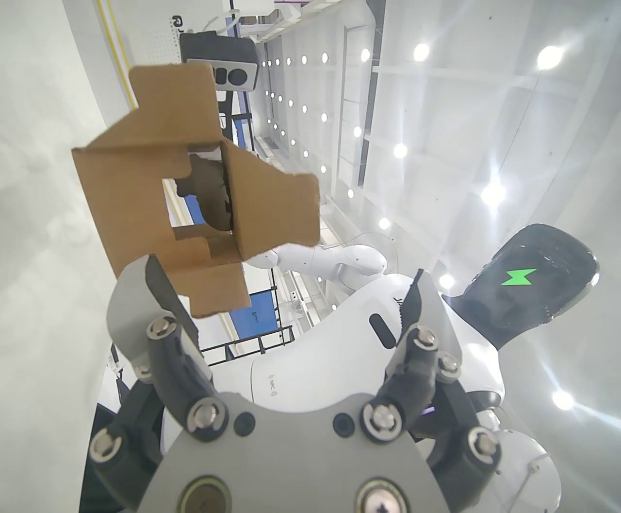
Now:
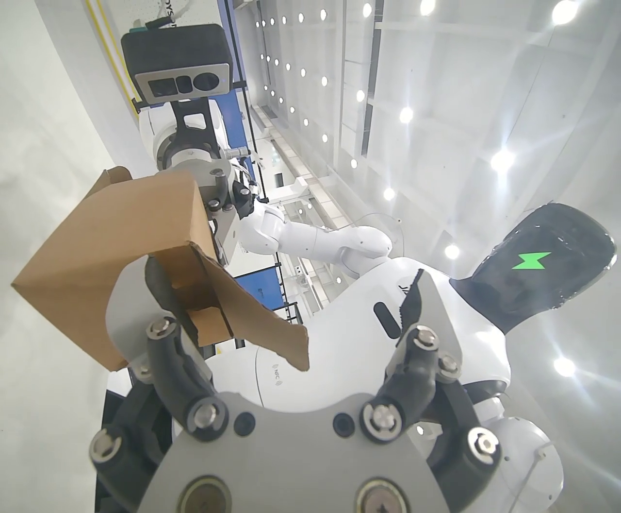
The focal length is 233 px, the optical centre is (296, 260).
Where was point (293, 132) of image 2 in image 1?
[293, 162]
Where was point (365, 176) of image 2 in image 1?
[361, 206]
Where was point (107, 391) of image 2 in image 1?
[94, 403]
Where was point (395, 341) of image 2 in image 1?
[391, 348]
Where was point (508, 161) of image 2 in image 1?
[499, 196]
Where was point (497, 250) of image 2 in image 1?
[486, 268]
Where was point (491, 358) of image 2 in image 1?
[485, 371]
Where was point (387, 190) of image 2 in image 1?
[382, 220]
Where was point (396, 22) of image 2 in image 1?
[391, 66]
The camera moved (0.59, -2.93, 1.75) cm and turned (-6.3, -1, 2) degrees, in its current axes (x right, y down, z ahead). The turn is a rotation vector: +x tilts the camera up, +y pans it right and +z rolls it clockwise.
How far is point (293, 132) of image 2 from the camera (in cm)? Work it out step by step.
Match in image 1: (293, 162)
Lens distortion: small
Corrected for the turn = (293, 162) rotated by (6.3, 1, -2) degrees = (293, 130)
Parallax in y = 130 - 132 = -2 px, too small to triangulate
Estimated depth ≈ 712.0 cm
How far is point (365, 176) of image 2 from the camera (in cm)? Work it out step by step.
Match in image 1: (361, 206)
Lens distortion: small
Corrected for the turn = (361, 206) rotated by (6.3, 1, -2) degrees = (365, 175)
Parallax in y = 175 - 176 = -1 px, too small to triangulate
Estimated depth ≈ 546.0 cm
